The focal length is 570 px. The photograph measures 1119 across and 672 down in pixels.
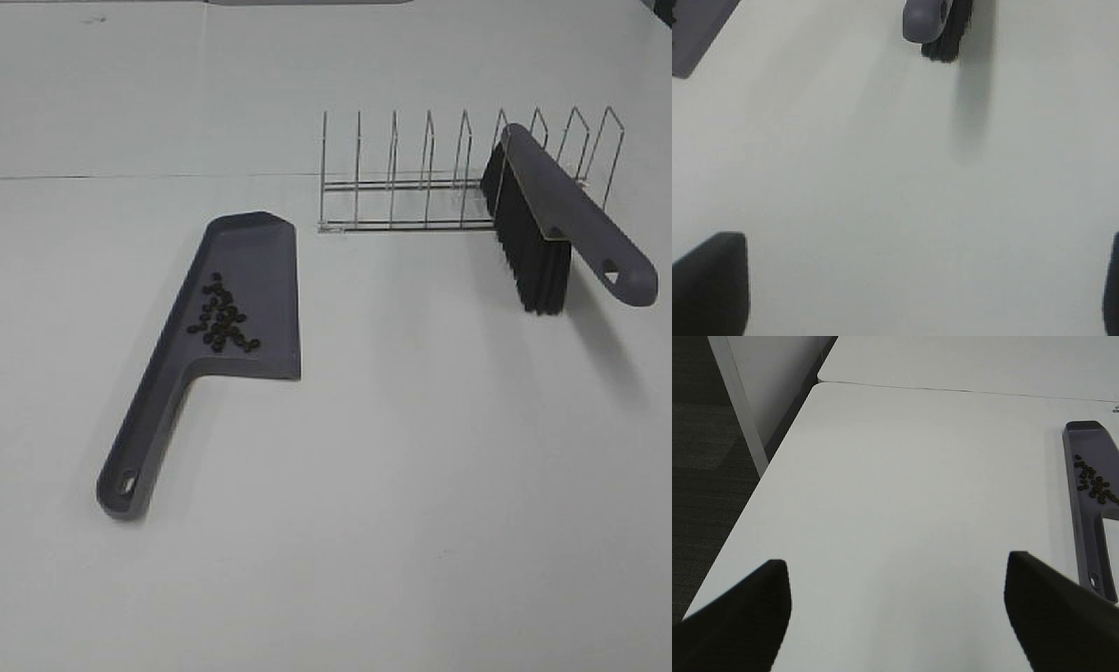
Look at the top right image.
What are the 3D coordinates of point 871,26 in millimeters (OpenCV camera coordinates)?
(-25, -144, 576)

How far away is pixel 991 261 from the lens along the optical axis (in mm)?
402

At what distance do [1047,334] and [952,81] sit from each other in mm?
243

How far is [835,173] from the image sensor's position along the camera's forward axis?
45.5 cm

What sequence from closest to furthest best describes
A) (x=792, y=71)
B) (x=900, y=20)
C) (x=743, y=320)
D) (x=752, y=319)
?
1. (x=743, y=320)
2. (x=752, y=319)
3. (x=792, y=71)
4. (x=900, y=20)

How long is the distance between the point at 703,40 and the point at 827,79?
0.138 m

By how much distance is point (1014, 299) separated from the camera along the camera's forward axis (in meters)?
0.384

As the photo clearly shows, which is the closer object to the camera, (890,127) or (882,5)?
(890,127)

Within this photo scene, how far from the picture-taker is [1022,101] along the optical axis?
0.501m

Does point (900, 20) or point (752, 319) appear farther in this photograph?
point (900, 20)

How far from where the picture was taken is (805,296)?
39.0cm

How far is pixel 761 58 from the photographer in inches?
21.44

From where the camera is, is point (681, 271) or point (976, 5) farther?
point (976, 5)

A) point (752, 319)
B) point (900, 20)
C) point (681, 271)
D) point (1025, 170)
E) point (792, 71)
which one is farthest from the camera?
point (900, 20)

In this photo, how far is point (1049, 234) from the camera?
1.359 ft

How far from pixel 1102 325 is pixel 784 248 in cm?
21.9

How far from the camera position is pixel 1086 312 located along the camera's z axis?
377mm

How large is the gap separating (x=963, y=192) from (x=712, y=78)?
25.6 cm

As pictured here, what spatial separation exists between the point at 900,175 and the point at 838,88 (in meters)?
0.116

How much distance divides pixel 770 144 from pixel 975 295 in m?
0.207

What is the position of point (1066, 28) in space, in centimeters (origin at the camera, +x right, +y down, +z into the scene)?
(17.5, -14.4, 57.1)

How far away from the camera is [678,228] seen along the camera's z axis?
0.426 metres

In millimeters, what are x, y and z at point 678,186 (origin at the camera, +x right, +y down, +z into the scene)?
(-164, 13, 449)
